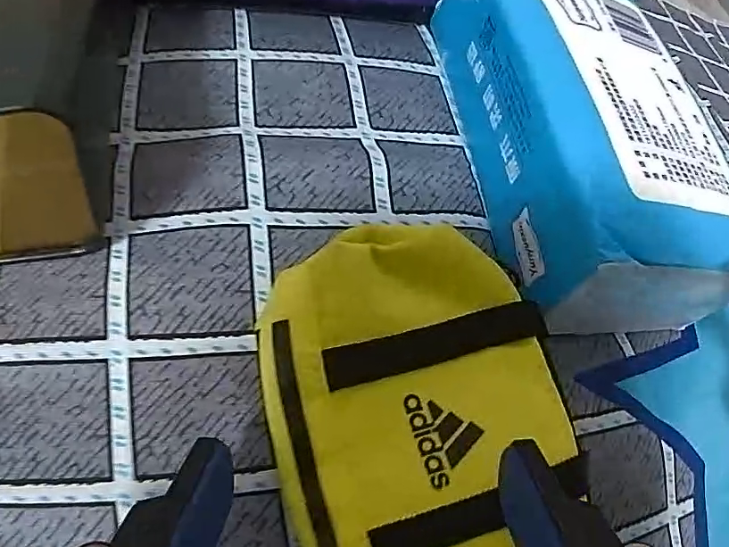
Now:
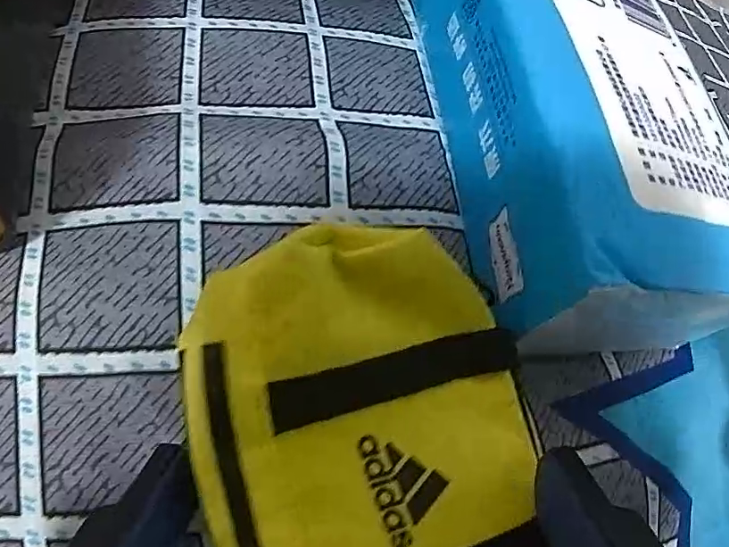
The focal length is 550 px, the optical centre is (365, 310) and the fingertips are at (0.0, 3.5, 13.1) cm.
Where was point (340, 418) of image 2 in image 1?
[387, 380]
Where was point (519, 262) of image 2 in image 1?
[540, 252]
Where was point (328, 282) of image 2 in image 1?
[374, 271]
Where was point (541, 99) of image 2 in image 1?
[550, 113]
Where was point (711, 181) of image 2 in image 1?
[700, 176]
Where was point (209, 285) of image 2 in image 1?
[277, 280]
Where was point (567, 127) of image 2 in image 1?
[572, 135]
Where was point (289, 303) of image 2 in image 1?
[341, 288]
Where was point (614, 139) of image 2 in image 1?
[613, 144]
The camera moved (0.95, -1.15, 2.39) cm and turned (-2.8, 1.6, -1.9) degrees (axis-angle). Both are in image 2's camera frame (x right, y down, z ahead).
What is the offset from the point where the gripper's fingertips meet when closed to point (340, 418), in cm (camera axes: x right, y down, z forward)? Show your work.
Same point in image 1: (387, 380)
Lens distortion: small
Without the rotation = (387, 380) rotated by (2.8, -1.6, 1.9) degrees = (370, 353)
Disparity in y = 353 - 418 = -65 px
Pixels from centre = 353 - 310 = 43 px
Depth = (focal length * move down - pixels from centre * move ahead) / disparity = (550 * (-1.15) - 43 * 2.39) / (-65) = (-632.5 - 102.77) / (-65) = -735.27 / (-65) = 11.3 cm
Right of the camera = (x - centre x) * depth / focal length = (340 - 365) * 11.3 / 550 = -0.5 cm
Down from the camera = (y - centre y) * depth / focal length = (418 - 310) * 11.3 / 550 = 2.2 cm
From the fingertips = (right, down, depth) - fingertips = (-0.5, 2.2, 11.3) - (0.0, 3.5, 13.1) = (-0.5, -1.3, -1.8) cm
Is that point where the fingertips would close? maybe
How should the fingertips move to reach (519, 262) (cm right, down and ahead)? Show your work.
Same point in image 1: (540, 252)
Lens distortion: small
Without the rotation = (540, 252) rotated by (2.8, -1.6, 1.9) degrees = (526, 231)
Disparity in y = 231 - 262 = -31 px
Pixels from centre = 231 - 310 = -79 px
Depth = (focal length * move down - pixels from centre * move ahead) / disparity = (550 * (-1.15) - (-79) * 2.39) / (-31) = (-632.5 - (-188.81)) / (-31) = -443.69 / (-31) = 14.3 cm
Right of the camera = (x - centre x) * depth / focal length = (519 - 365) * 14.3 / 550 = 4.0 cm
Down from the camera = (y - centre y) * depth / focal length = (262 - 310) * 14.3 / 550 = -1.2 cm
From the fingertips = (right, down, depth) - fingertips = (4.0, -1.2, 14.3) - (0.0, 3.5, 13.1) = (4.0, -4.7, 1.2) cm
Is that point where the fingertips would close? no
